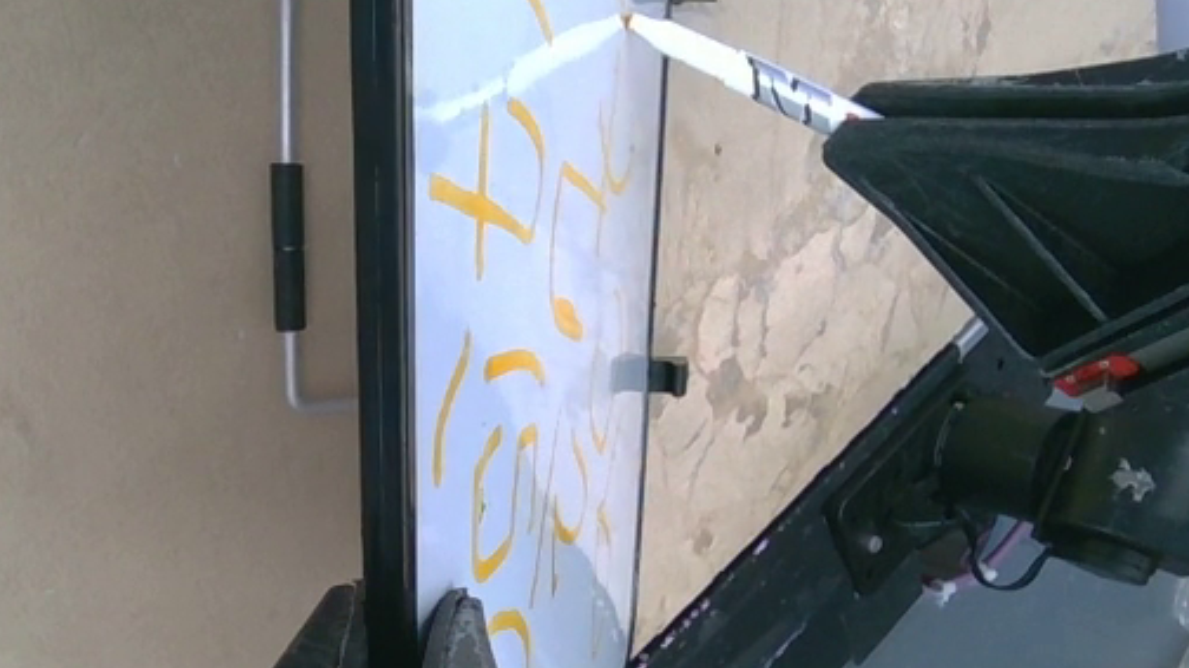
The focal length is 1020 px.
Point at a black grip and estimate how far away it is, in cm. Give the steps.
Location: (284, 175)
Edge pixels: (286, 163), (289, 331)
Size in the image = sqrt((289 - 286)**2 + (331 - 163)**2) = 168 px
Physical size ~ 5.4 cm
Depth = focal length * physical size / size in the image = 1020 * 5.4 / 168 = 32.8 cm
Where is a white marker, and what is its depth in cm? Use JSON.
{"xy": [763, 81], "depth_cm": 26.8}
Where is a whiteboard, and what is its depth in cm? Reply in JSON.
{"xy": [534, 81], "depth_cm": 17.0}
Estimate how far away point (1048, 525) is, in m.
0.487
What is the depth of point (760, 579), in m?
0.511
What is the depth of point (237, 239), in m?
0.320
